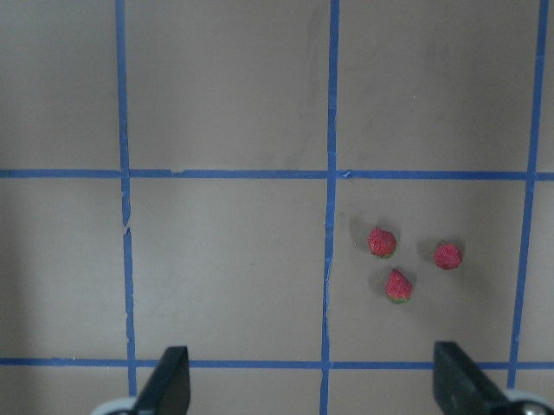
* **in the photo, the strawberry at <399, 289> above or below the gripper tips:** above
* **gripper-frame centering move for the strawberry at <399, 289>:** 12.5cm right and 6.8cm down
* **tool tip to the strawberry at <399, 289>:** 33.4cm
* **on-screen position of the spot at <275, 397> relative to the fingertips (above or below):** below
